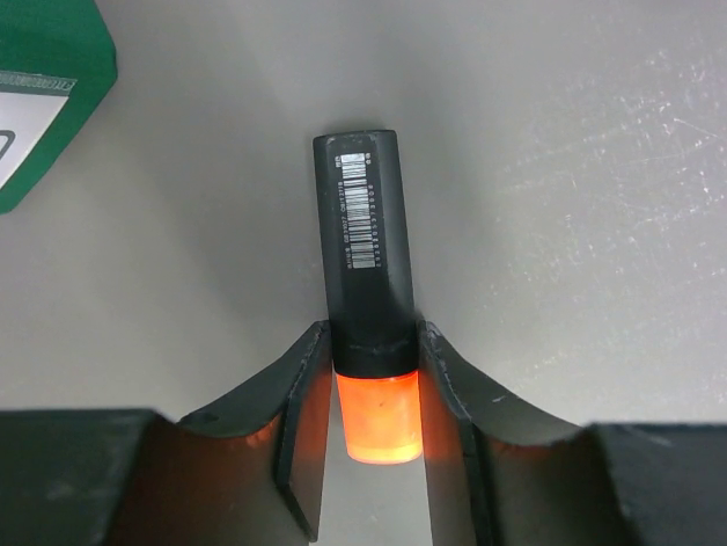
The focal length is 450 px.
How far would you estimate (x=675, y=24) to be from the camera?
11.5 cm

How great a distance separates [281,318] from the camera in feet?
0.514

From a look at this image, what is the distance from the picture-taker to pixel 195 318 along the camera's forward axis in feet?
0.528

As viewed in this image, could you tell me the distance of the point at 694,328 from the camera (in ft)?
0.459

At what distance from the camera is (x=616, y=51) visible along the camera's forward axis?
0.119m

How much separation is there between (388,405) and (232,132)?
9.5 centimetres

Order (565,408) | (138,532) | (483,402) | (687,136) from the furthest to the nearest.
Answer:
(565,408) > (687,136) > (483,402) > (138,532)

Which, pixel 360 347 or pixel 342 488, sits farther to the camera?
pixel 360 347

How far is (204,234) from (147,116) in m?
0.040

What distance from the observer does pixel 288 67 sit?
0.131m

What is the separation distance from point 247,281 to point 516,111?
0.326 ft

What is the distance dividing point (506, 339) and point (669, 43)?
0.310ft

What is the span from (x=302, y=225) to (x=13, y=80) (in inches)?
3.12

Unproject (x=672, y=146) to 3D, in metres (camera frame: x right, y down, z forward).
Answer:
(0.087, -0.035, 0.124)

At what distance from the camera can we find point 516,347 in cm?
14.9

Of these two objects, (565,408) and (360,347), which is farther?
(565,408)

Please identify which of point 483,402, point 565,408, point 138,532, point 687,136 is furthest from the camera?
point 565,408

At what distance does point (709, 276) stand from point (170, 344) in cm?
18.0

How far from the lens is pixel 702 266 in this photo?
133 millimetres

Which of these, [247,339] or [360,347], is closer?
[360,347]

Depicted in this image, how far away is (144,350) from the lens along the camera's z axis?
0.168 metres

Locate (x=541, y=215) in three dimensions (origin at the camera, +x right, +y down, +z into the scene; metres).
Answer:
(0.053, -0.017, 0.135)

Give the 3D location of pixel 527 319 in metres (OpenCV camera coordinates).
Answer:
(0.053, 0.015, 0.146)
